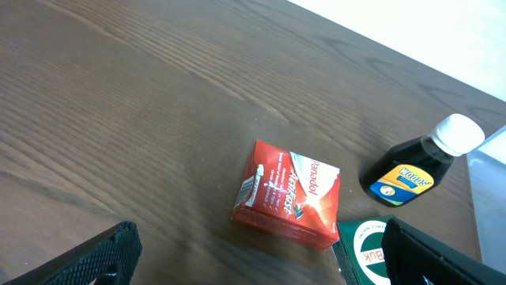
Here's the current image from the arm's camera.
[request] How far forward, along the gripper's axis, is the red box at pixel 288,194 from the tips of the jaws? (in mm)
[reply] 101 millimeters or so.
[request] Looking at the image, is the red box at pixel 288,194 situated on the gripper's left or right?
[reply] Right, as far as I can tell.
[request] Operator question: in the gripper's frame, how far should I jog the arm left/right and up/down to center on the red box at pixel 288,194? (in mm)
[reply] Move 28 millimeters to the right and 59 millimeters down.
